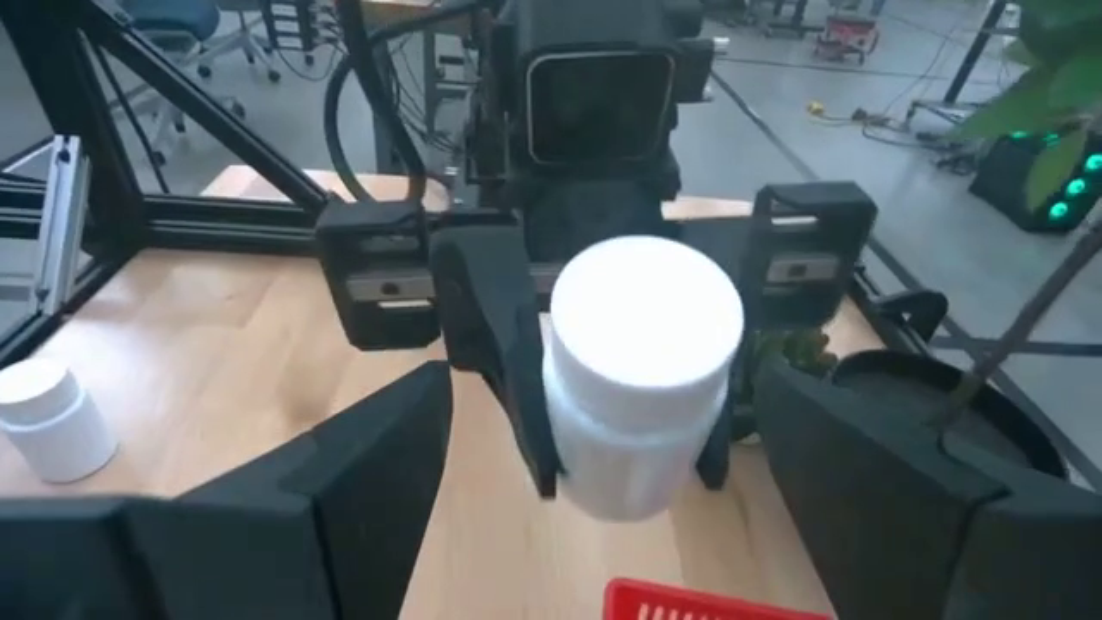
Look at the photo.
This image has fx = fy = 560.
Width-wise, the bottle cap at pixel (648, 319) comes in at 3.4 cm.
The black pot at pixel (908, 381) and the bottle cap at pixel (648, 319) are 33.0 cm apart.
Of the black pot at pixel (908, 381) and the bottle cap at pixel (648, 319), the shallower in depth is the bottle cap.
